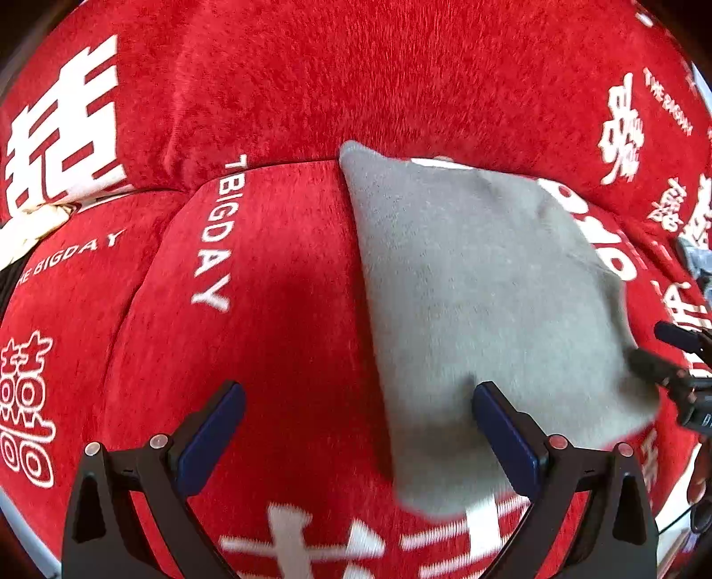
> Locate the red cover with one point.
(276, 348)
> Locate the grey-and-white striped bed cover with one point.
I can't tell, because I don't see any grey-and-white striped bed cover.
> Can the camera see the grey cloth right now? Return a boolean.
True
